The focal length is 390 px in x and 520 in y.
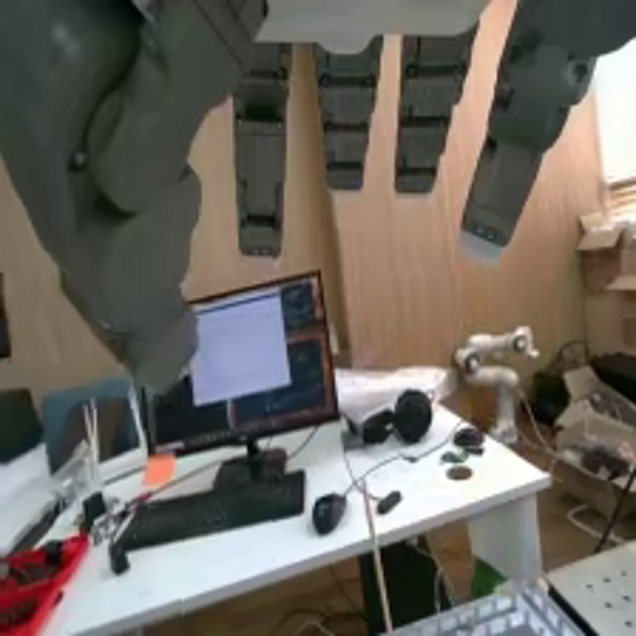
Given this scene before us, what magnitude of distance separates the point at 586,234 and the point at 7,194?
4.09 meters

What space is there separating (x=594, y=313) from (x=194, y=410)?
3067 mm

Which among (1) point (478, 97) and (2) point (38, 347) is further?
(1) point (478, 97)

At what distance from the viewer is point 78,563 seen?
2.758 feet

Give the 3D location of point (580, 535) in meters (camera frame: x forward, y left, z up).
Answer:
(1.864, -1.250, -0.797)

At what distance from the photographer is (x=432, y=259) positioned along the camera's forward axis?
2.73m

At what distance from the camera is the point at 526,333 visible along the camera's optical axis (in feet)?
8.77

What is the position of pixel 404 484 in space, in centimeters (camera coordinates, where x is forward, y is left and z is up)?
(89.7, -19.0, -29.2)

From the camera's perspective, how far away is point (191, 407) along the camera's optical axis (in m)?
1.08

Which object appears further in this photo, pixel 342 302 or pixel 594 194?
pixel 594 194

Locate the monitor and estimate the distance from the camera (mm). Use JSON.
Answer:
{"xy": [256, 356], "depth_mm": 1091}

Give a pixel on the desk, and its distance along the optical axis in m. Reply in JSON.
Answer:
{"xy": [339, 526], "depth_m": 0.801}

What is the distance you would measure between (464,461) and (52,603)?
892 mm

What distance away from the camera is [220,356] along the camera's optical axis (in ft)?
3.58

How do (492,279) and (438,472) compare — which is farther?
(492,279)

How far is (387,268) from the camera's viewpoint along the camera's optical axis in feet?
8.72

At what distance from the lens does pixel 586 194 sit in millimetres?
2996

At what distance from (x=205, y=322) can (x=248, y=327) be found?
12.2cm

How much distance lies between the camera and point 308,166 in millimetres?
2707
